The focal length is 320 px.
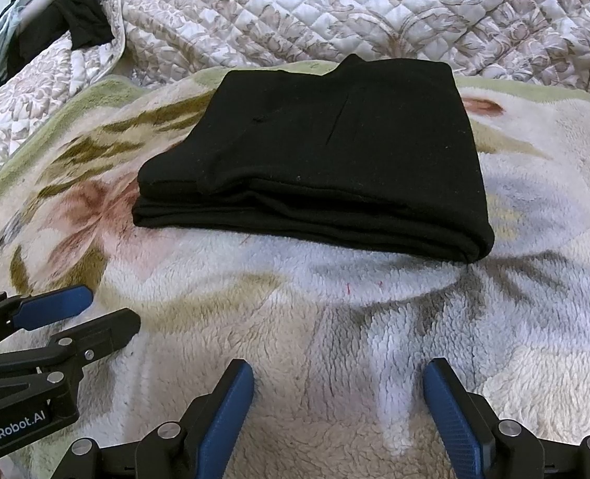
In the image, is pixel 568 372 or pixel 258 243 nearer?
pixel 568 372

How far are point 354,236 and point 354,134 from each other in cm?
6.9

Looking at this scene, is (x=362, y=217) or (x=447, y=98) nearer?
(x=362, y=217)

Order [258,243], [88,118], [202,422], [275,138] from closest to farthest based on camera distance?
[202,422] → [258,243] → [275,138] → [88,118]

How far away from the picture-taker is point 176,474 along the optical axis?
0.06m

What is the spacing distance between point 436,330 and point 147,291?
0.471ft

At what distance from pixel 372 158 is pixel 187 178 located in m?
0.10

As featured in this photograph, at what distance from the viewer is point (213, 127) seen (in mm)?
225

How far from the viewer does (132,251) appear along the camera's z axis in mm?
185

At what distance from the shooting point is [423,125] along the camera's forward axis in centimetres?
16.8

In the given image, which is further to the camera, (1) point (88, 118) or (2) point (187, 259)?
(1) point (88, 118)

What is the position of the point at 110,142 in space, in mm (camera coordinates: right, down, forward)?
(-214, -117, 317)

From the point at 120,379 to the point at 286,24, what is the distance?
436mm

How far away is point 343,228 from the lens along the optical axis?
0.15 metres

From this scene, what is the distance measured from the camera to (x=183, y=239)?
0.18 metres

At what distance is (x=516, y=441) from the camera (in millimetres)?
52

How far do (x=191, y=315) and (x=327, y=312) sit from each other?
0.206ft

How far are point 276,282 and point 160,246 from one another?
0.08m

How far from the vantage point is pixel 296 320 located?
0.423 feet

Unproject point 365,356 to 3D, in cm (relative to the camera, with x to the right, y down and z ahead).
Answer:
(2.6, 4.4, 11.3)

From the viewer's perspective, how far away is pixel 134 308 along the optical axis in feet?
0.51

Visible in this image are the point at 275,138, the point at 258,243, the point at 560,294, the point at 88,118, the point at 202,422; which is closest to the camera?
the point at 202,422

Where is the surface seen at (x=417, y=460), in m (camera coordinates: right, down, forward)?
(0.039, 0.072, 0.082)
